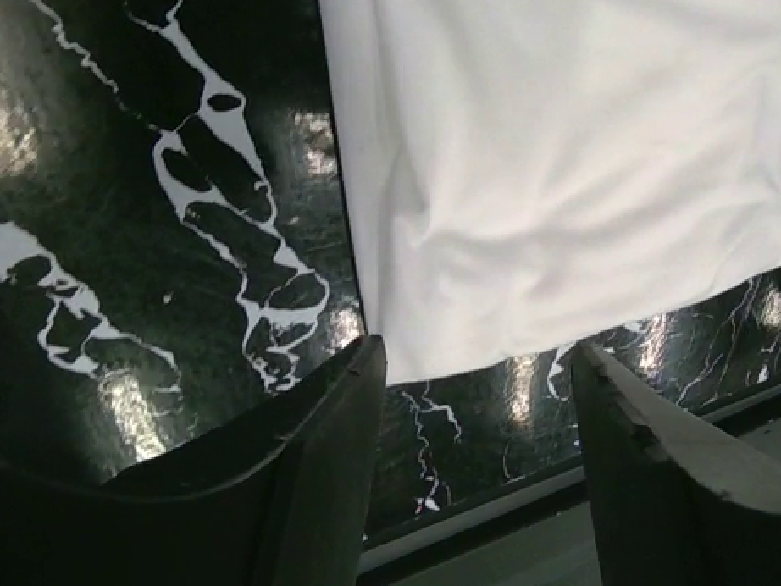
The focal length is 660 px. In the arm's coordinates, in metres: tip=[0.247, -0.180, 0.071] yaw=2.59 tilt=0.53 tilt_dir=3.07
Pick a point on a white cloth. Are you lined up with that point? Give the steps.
White cloth: pixel (625, 77)
Where the gripper would land: (393, 235)
Error right in the image ≈ 0.069 m
Error up in the image ≈ 0.039 m
Image right, in the arm's axes = (cos(yaw), sin(yaw)) = (cos(2.59), sin(2.59)) = (-0.852, 0.524)
Image up, in the arm's axes = (-sin(yaw), cos(yaw)) = (-0.524, -0.852)
Move = error right × image right + error up × image up = 0.069 × (-0.852, 0.524) + 0.039 × (-0.524, -0.852) = (-0.079, 0.003) m
Target = tip + move = (0.247, -0.180) + (-0.079, 0.003) = (0.168, -0.177) m
Length of the move = √((-0.079)² + 0.003²) = 0.079 m
Lined up (within 0.02 m)? 0.079 ≥ 0.02, so no
